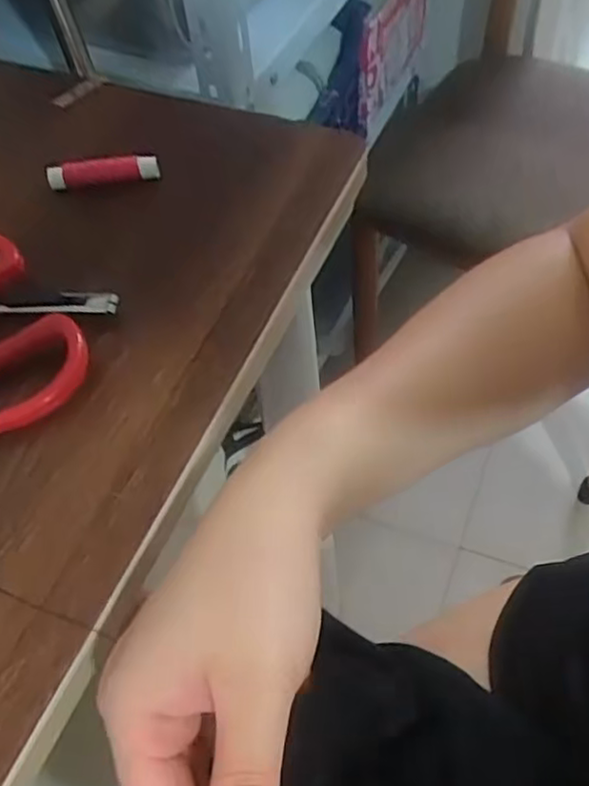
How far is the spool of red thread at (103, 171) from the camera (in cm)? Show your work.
Edges: (46, 178), (159, 165)
Real size: about 6.1 cm
Size in pixels = sqrt((159 - 46)^2 + (178 - 165)^2) = 114 px
Focal length: about 680 px
Depth = focal length * real size / size in pixels = 680 * 6.1 / 114 = 36.4 cm
